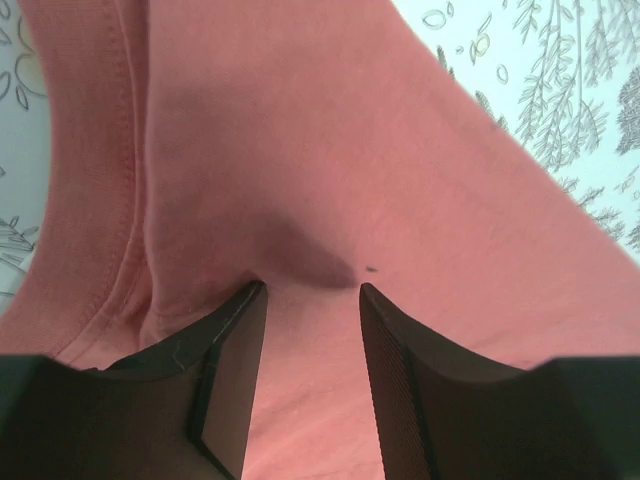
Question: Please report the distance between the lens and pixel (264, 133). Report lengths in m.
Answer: Somewhere near 0.118 m.

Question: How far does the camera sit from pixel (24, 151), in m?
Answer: It's roughly 0.099 m from the lens.

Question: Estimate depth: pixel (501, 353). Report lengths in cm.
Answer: Somewhere near 23.6 cm.

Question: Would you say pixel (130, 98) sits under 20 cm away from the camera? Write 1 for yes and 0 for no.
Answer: 1

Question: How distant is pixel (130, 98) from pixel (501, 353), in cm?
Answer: About 23.6 cm.

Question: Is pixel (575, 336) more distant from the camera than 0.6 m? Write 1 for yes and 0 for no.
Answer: 0

